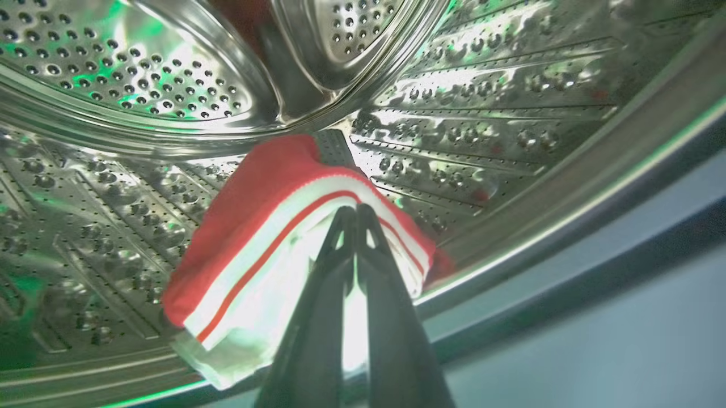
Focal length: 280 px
Depth estimate for the spot at pixel column 576, row 364, please. Give it in meters. -> The depth is 0.106 metres.
Camera distance of the spot at pixel column 537, row 332 (meters)? -> Estimated at 0.118 metres.
Give the depth of the spot at pixel column 535, row 303 relative to the camera. Give it in meters. -> Looks like 0.122 metres.
0.06 metres: is the spot at pixel column 575, row 292 farther than that from the camera? Answer yes or no. -> Yes.
Range to the spot at pixel column 556, row 291 (meters)? -> Roughly 0.118 metres from the viewpoint.
